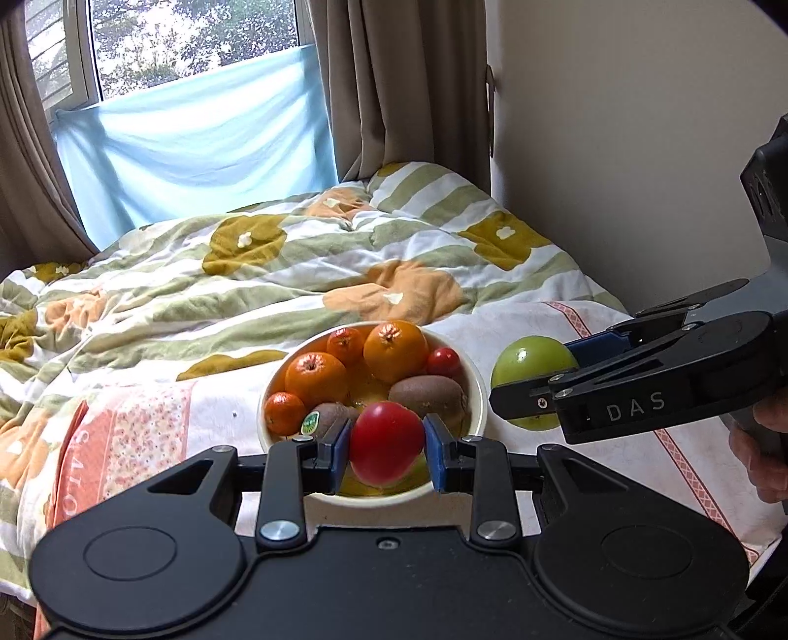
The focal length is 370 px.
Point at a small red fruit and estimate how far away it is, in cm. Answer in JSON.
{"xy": [443, 362], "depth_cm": 32.6}
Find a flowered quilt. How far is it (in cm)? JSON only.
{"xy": [296, 266], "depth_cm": 83.4}
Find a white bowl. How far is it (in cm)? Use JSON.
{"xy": [478, 389], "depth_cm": 31.2}
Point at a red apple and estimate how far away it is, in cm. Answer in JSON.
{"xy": [387, 448], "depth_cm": 13.3}
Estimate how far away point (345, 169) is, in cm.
126.9
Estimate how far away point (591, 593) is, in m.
0.04
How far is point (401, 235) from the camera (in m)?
0.88
